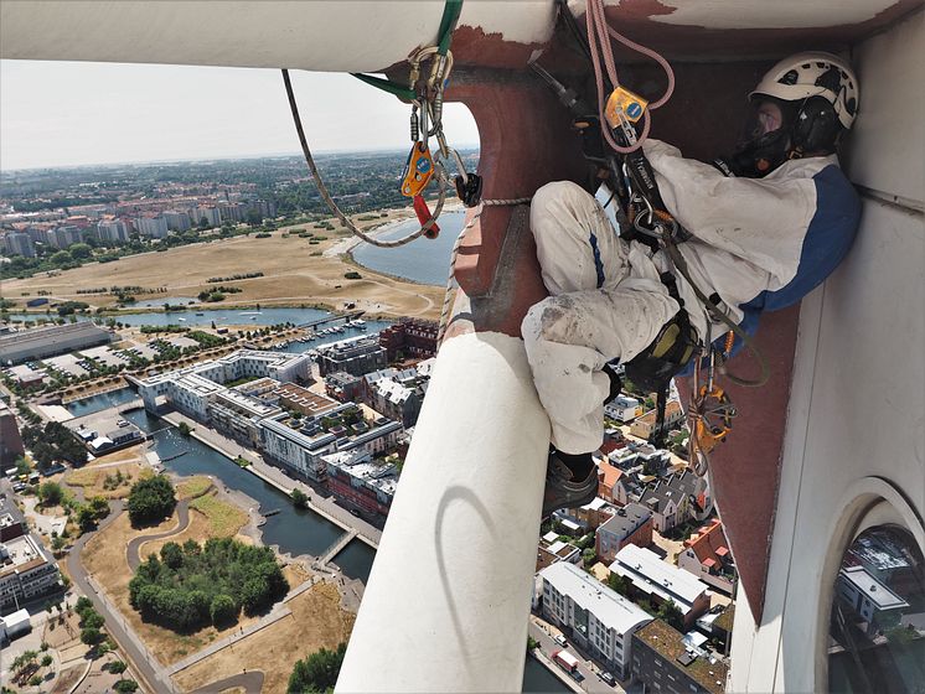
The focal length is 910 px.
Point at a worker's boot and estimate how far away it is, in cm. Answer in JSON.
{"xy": [567, 485], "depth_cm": 249.8}
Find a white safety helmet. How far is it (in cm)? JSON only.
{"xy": [814, 83], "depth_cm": 242.0}
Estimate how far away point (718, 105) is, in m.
2.84
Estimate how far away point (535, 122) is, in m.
2.69
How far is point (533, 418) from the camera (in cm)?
220.4
